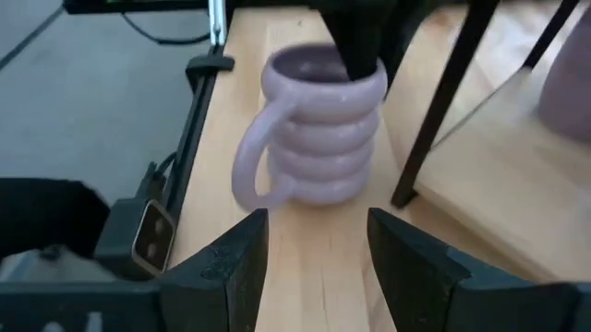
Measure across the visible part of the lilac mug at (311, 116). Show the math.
True size ≈ 11.9 cm
Edge pixels: (294, 199), (328, 42)
Size in the image = √((328 - 294)² + (199 - 42)²) = 161 px
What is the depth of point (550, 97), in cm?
23.8
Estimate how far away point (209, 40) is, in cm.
45.0
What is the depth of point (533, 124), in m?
0.26
